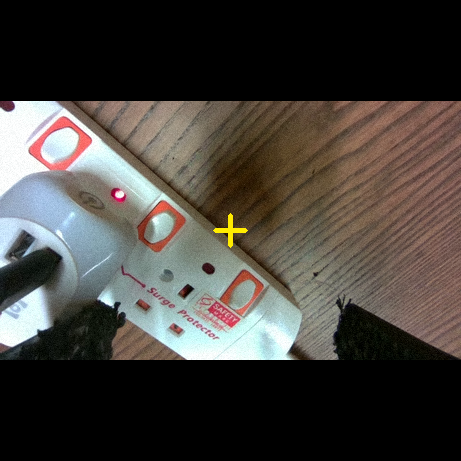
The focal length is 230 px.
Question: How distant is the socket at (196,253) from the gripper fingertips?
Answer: 3 centimeters.

